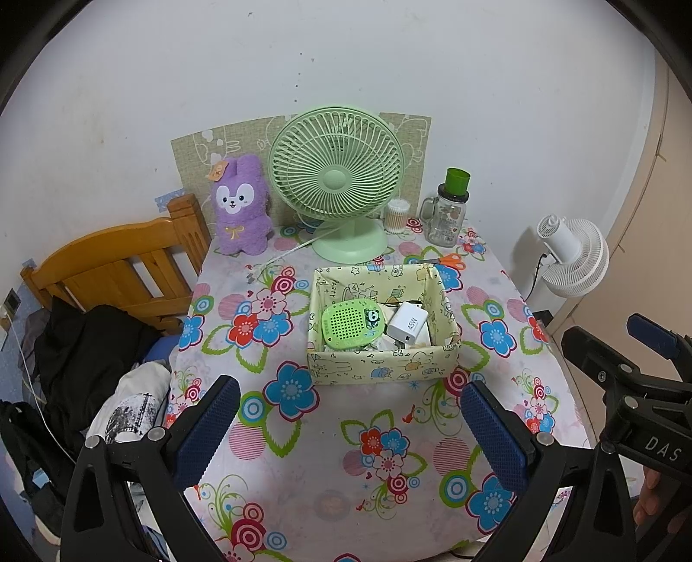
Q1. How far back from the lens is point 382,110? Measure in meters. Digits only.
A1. 0.474

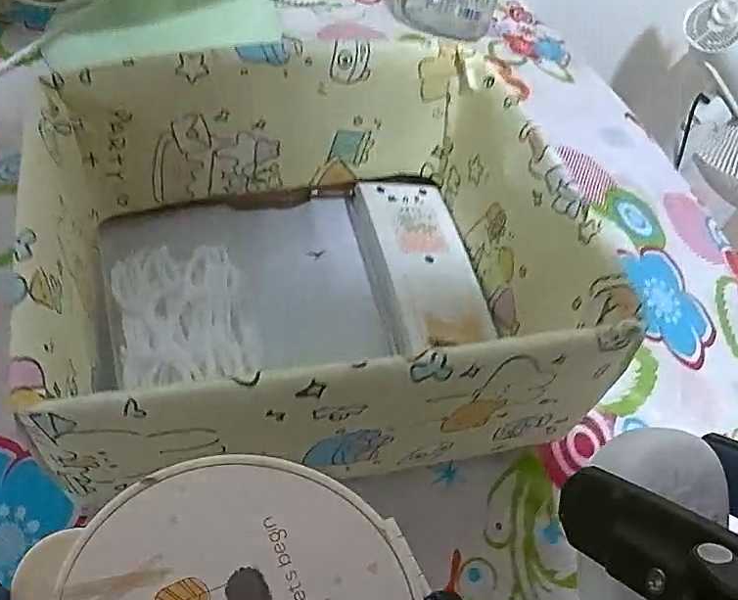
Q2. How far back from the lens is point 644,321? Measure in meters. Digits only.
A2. 0.192

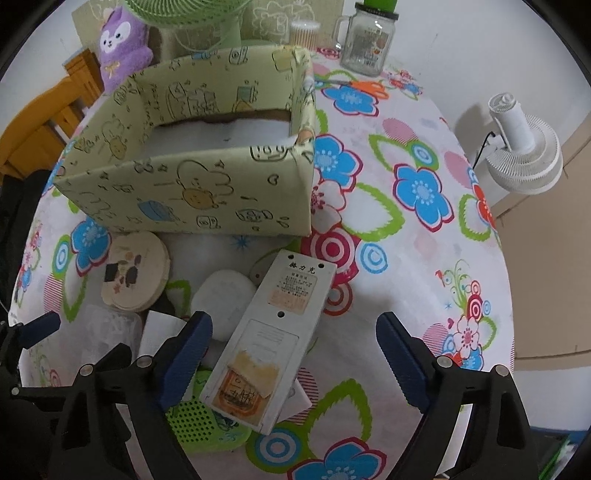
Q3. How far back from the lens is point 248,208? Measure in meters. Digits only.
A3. 0.136

